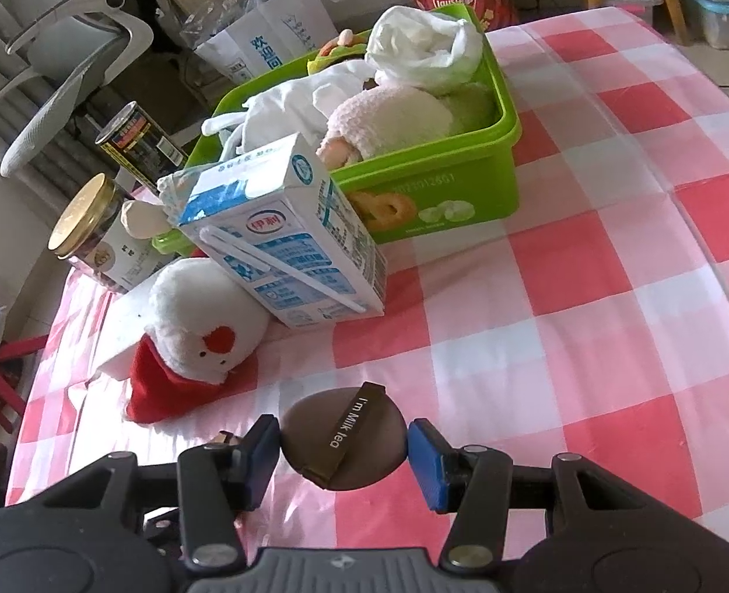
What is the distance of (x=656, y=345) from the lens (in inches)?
6.55

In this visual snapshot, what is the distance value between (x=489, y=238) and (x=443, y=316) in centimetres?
5.4

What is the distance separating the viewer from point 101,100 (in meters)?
1.31

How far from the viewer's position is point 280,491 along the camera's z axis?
20.7cm

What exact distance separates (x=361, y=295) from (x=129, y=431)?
216mm

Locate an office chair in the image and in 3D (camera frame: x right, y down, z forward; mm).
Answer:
[65, 66], at (-937, -761, 1003)

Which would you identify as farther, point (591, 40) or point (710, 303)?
point (591, 40)

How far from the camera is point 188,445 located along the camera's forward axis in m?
0.26

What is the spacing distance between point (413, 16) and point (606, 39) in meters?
0.23

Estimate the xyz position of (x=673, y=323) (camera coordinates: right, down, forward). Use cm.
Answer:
(14.6, 1.0, 16.7)

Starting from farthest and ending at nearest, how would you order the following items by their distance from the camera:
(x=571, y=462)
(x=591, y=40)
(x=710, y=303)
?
(x=591, y=40) → (x=710, y=303) → (x=571, y=462)

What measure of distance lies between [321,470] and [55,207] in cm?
169.4

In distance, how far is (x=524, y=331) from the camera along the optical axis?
0.20 m

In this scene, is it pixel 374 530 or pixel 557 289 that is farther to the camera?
pixel 557 289

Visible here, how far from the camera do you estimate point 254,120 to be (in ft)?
0.86

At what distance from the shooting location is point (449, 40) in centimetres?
21.2

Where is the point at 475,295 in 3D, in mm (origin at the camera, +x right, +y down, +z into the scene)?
(58, -1, 224)

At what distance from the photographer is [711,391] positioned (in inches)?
5.61
